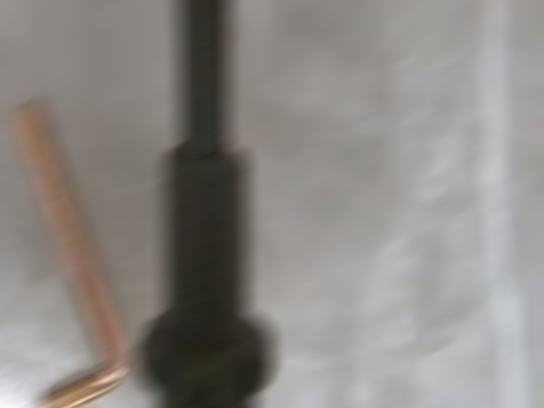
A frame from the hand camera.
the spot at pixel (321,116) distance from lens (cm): 15.4
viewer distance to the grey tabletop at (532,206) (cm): 18.3
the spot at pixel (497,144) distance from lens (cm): 17.5
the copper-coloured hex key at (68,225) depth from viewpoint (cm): 13.2
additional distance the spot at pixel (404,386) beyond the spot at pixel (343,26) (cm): 2.4
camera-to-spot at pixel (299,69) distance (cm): 15.0
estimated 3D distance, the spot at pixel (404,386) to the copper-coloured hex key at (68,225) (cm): 11.0
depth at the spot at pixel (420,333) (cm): 17.6
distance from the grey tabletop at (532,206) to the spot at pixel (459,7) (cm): 6.0
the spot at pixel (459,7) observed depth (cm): 16.4
